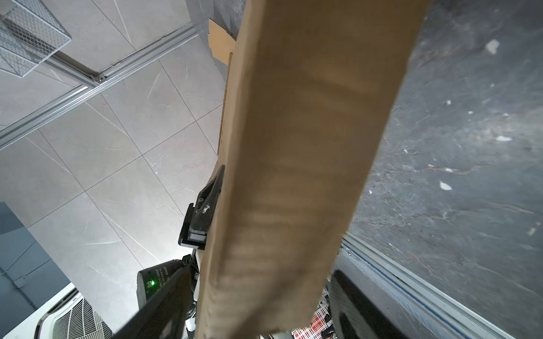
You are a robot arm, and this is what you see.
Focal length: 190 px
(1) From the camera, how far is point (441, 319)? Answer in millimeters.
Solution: 257
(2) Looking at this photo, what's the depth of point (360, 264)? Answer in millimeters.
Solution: 443
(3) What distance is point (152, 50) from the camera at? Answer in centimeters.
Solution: 72.7
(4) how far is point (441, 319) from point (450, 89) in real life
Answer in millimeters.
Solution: 303
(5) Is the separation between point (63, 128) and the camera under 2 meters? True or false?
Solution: true
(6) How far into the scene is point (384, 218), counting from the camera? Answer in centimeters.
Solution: 25.3
